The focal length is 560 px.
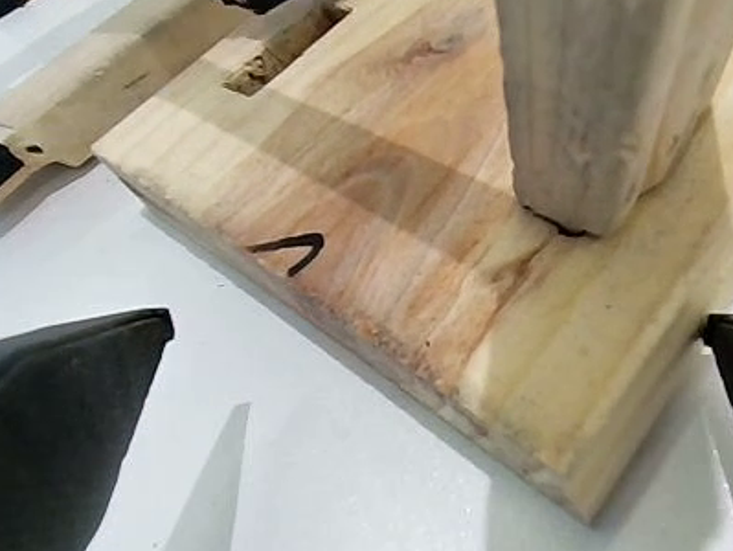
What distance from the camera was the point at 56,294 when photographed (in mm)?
163

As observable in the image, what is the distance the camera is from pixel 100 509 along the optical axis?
8.4cm

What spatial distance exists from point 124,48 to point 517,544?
0.600 ft

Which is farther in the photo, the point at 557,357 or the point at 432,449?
the point at 432,449

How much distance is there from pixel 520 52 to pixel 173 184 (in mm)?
92

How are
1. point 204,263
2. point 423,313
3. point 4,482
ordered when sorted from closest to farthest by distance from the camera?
1. point 4,482
2. point 423,313
3. point 204,263

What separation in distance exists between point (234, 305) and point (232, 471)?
0.041 metres

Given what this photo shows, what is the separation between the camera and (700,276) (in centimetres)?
7.9

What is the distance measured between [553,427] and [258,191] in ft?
0.256

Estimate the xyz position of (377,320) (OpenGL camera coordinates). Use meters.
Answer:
(0.002, -0.007, -0.092)

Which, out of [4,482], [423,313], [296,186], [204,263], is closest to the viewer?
[4,482]

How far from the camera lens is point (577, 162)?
74 mm

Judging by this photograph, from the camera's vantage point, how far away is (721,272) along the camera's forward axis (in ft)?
0.276

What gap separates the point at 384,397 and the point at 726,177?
74 millimetres

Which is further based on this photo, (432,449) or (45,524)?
(432,449)

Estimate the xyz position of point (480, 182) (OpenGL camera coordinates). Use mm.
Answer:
(21, 17, -101)

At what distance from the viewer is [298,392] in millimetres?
120

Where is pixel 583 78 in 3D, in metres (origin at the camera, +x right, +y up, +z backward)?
(0.024, 0.022, -0.060)

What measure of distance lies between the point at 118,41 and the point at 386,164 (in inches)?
4.92

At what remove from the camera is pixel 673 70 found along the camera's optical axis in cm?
5.9

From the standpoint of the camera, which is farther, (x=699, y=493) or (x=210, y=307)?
(x=210, y=307)

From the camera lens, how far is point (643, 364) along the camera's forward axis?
0.075 m

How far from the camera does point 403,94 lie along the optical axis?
123mm
